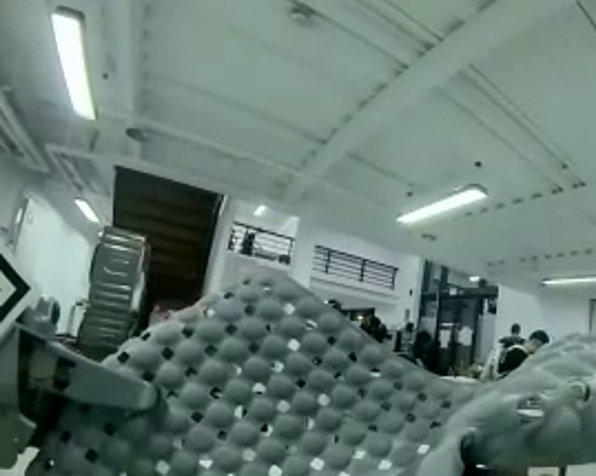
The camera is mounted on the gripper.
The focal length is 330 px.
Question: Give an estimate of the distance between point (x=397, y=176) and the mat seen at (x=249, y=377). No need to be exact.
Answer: I get 3.2m.

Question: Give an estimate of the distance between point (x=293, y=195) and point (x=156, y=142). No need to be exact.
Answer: I get 1.6m.

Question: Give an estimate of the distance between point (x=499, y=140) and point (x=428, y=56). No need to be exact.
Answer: I get 1.0m.

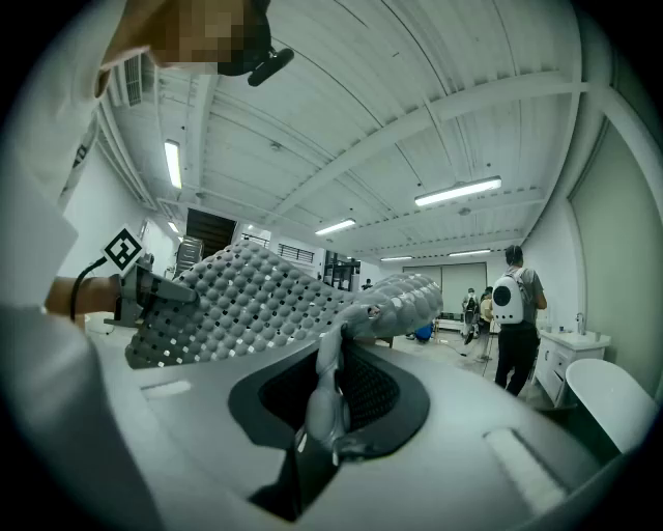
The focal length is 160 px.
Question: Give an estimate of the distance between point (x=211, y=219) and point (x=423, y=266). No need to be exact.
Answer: I get 7.4m.

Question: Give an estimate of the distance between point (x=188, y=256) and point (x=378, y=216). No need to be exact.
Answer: I get 4.4m.

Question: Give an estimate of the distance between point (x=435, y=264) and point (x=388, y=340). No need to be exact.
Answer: I get 4.1m.

